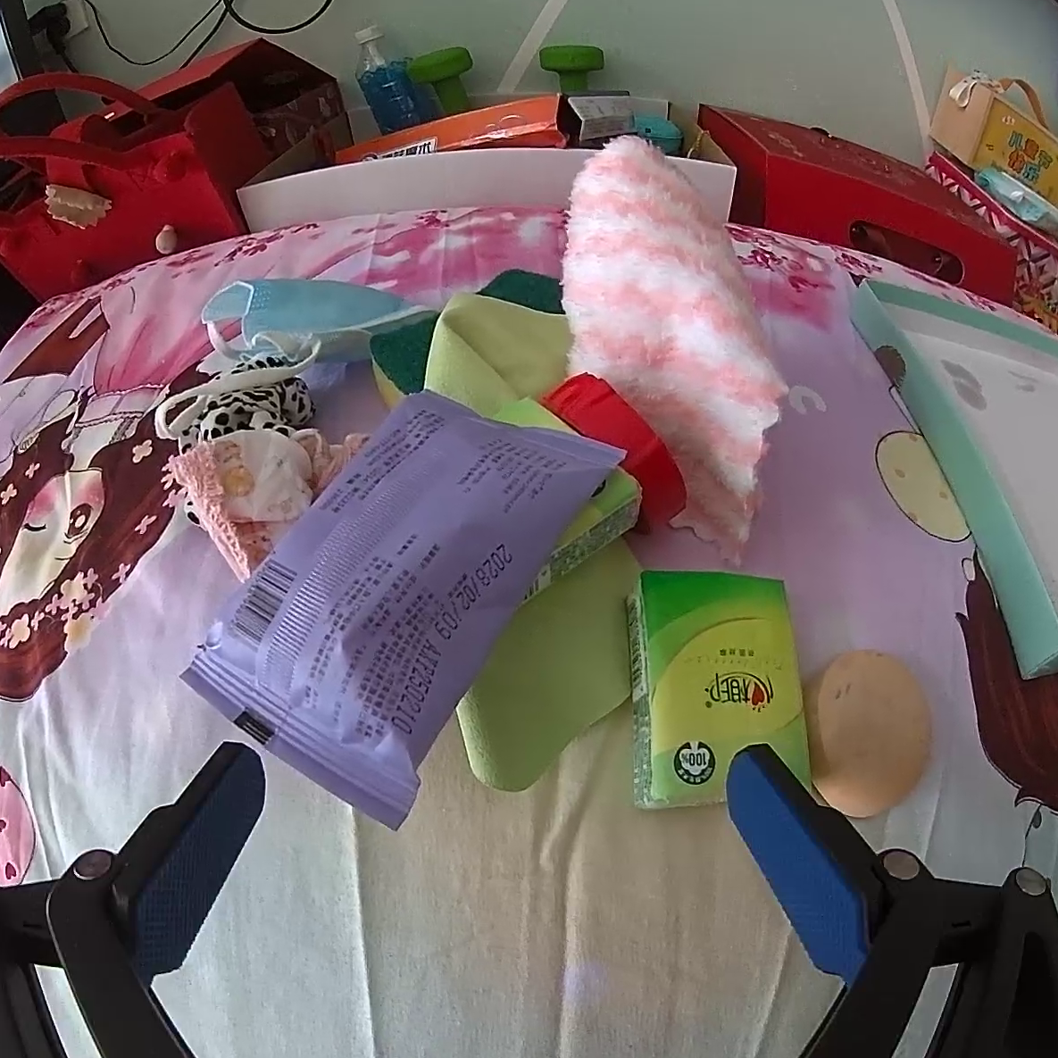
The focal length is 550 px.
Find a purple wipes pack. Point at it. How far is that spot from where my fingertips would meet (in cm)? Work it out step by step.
Where the fingertips would meet: pixel (491, 735), depth ≈ 13.1 cm
Purple wipes pack: pixel (397, 595), depth ≈ 10.7 cm
Ahead = object depth − fingertip depth = 10.7 − 13.1 = -2.4 cm
Right of the fingertips ≈ -1.8 cm
Down from the fingertips ≈ -3.4 cm
Distance = √(ahead² + right² + down²) = √((-2.4)² + (-1.8)² + (-3.4)²) = 4.5 cm
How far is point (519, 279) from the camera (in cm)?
22.4
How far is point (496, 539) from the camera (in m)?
0.12
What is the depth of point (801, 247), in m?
0.29
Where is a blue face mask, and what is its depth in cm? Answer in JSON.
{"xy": [299, 313], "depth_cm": 20.1}
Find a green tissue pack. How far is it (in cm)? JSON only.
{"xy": [714, 684], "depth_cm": 13.4}
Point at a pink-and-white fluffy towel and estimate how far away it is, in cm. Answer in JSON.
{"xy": [665, 327], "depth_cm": 14.6}
